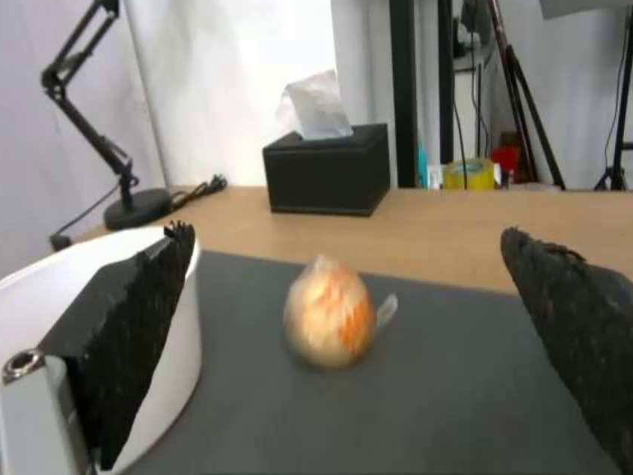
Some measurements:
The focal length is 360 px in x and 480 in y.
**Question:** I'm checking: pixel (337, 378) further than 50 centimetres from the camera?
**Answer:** No.

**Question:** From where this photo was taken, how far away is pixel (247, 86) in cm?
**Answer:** 80.6 centimetres.

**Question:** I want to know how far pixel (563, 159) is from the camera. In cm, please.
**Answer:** 251.7 centimetres.

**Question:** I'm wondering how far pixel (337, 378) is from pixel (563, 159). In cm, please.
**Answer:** 279.3 centimetres.

